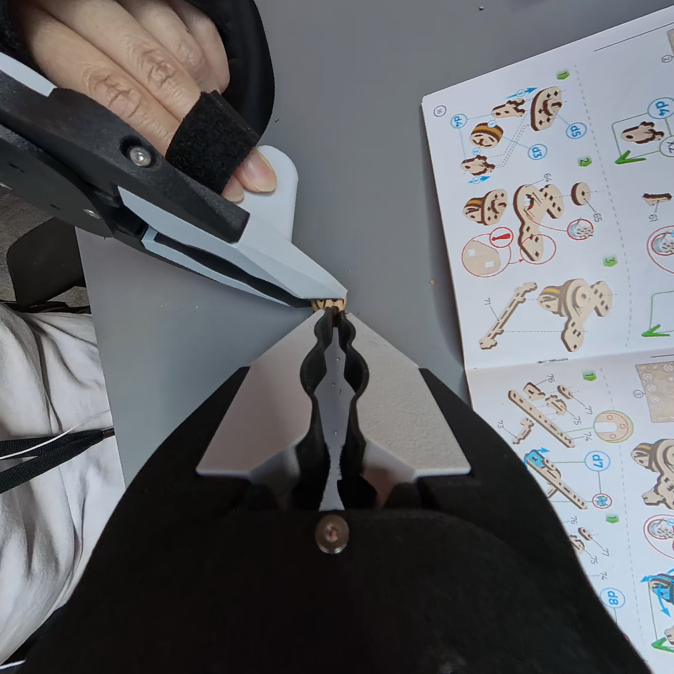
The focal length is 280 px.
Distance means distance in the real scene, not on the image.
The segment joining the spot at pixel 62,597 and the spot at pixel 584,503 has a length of 43.4 cm.
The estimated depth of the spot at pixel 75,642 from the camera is 4.1 cm.
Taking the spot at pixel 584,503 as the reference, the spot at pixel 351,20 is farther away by 3.0 cm.
